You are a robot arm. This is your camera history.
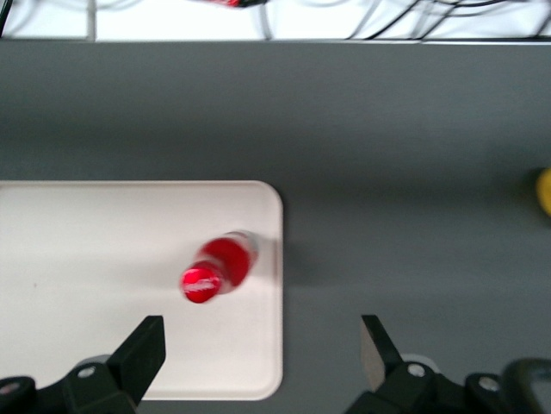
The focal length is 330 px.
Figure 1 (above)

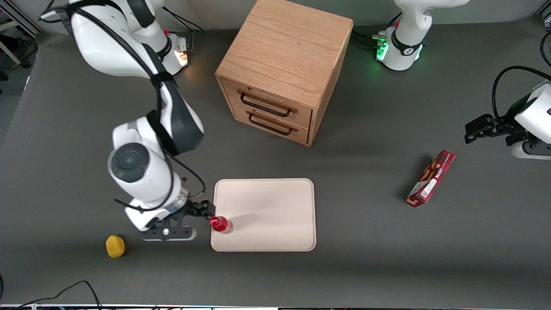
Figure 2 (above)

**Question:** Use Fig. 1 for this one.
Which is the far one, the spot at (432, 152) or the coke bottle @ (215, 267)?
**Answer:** spot at (432, 152)

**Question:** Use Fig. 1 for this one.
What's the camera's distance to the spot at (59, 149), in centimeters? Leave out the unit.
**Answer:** 40.9

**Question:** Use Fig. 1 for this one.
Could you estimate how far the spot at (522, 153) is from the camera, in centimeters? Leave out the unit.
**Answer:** 41.4

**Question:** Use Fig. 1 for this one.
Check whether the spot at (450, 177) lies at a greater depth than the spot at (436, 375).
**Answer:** yes

